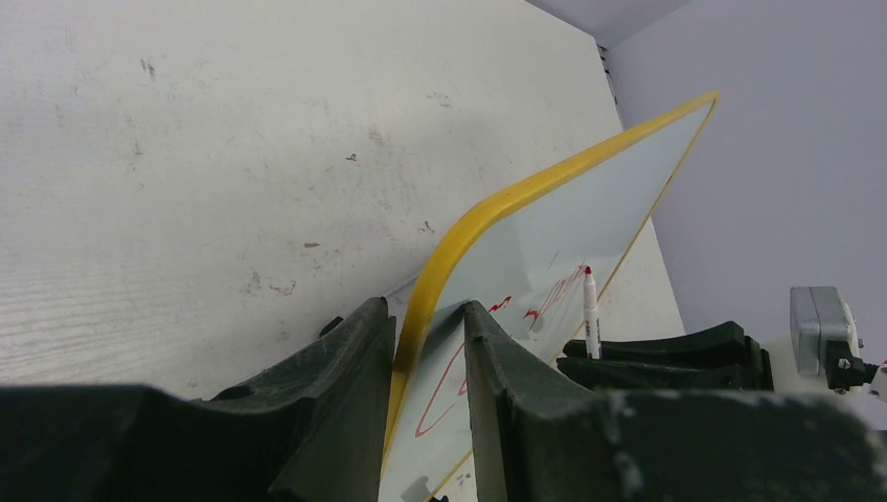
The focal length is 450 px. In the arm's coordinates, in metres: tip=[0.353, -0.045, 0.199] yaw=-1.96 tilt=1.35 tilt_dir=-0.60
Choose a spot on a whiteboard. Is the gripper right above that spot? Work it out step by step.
Whiteboard: at (562, 222)
Spot straight below the gripper: (222, 364)
Gap right in the image ≈ 0.052 m
Gap up in the image ≈ 0.041 m
Image right, in the arm's axes = (cos(yaw), sin(yaw)) = (cos(-1.96), sin(-1.96)) = (-0.379, -0.925)
Image up, in the arm's axes = (-sin(yaw), cos(yaw)) = (0.925, -0.379)
Move = gap right · image right + gap up · image up = 0.052 · (-0.379, -0.925) + 0.041 · (0.925, -0.379) = (0.018, -0.064) m
New position = tip + move = (0.353, -0.045) + (0.018, -0.064) = (0.371, -0.109) m
Distance to move = √(0.018² + (-0.064)²) = 0.066 m
Lined up (within 0.02 m)? 0.066 ≥ 0.02, so no
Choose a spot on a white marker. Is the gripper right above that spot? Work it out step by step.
White marker: at (592, 350)
Spot straight below the gripper: (222, 364)
Gap right in the image ≈ 0.225 m
Gap up in the image ≈ 0.022 m
Image right, in the arm's axes = (cos(yaw), sin(yaw)) = (cos(-1.96), sin(-1.96)) = (-0.379, -0.925)
Image up, in the arm's axes = (-sin(yaw), cos(yaw)) = (0.925, -0.379)
Move = gap right · image right + gap up · image up = 0.225 · (-0.379, -0.925) + 0.022 · (0.925, -0.379) = (-0.065, -0.216) m
New position = tip + move = (0.353, -0.045) + (-0.065, -0.216) = (0.288, -0.261) m
Distance to move = √((-0.065)² + (-0.216)²) = 0.226 m
Lined up (within 0.02 m)? 0.226 ≥ 0.02, so no
